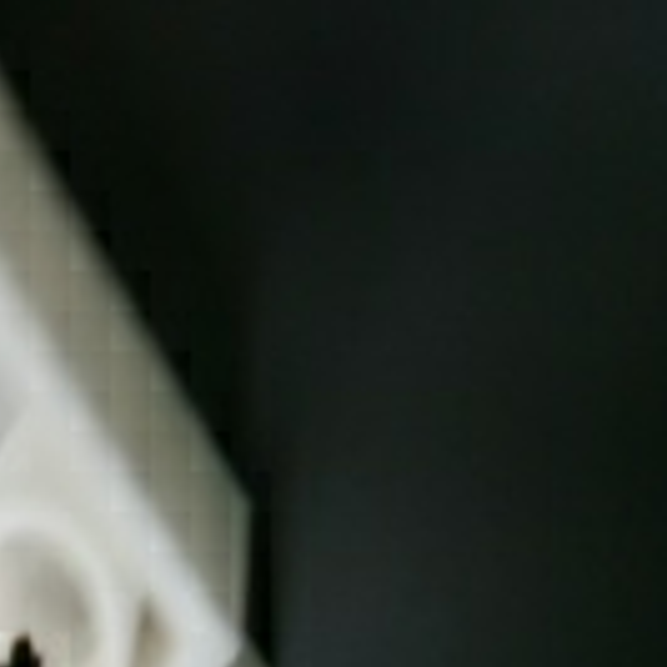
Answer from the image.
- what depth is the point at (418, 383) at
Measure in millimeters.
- That's 161 millimeters.
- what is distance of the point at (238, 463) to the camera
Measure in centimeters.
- Estimated at 16.2 centimeters.
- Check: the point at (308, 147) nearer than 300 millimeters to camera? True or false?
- True.
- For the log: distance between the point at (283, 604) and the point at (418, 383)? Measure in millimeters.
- Close to 39 millimeters.
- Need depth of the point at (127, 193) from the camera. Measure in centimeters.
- Roughly 15.1 centimeters from the viewpoint.
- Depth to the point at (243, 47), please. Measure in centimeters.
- About 14.7 centimeters from the camera.
